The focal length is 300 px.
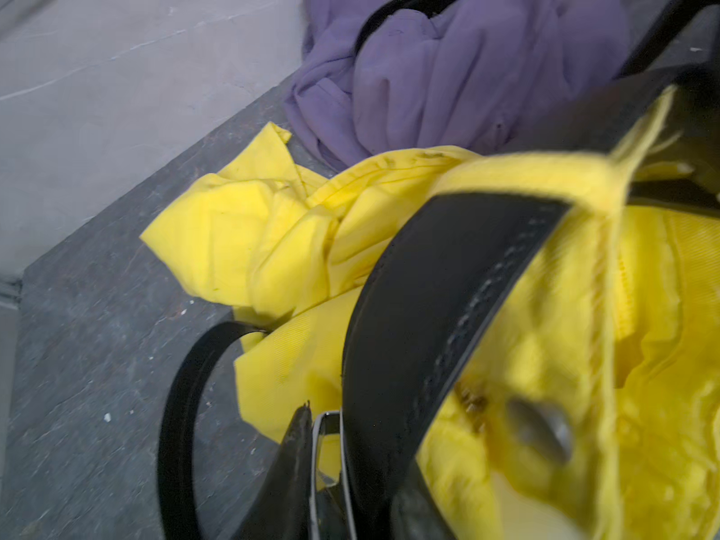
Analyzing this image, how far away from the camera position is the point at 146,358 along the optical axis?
1.138 ft

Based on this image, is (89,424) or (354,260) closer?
(354,260)

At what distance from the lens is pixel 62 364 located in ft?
1.241

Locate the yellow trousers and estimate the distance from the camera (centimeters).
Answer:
(240, 224), 32.2 centimeters

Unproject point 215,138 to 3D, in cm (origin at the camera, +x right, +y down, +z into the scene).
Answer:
(-23.7, -20.3, 47.6)

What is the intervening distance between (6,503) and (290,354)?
15.61 inches

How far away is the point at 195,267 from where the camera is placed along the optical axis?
0.312 meters

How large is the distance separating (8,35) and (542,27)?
56.8cm

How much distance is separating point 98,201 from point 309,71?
412mm

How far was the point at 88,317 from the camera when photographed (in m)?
0.398

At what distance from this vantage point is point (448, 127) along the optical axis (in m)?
0.265

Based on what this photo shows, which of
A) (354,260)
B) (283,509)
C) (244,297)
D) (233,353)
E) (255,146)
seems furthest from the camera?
(255,146)

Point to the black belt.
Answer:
(428, 304)

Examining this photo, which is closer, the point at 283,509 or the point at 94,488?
the point at 283,509

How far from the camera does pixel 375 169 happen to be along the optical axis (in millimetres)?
292

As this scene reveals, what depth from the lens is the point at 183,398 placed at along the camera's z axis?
0.309 metres

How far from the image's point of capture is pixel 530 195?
0.066 meters

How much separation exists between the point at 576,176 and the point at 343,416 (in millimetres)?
76

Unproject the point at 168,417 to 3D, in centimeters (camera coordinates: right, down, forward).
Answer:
(-19.5, 13.9, 30.2)
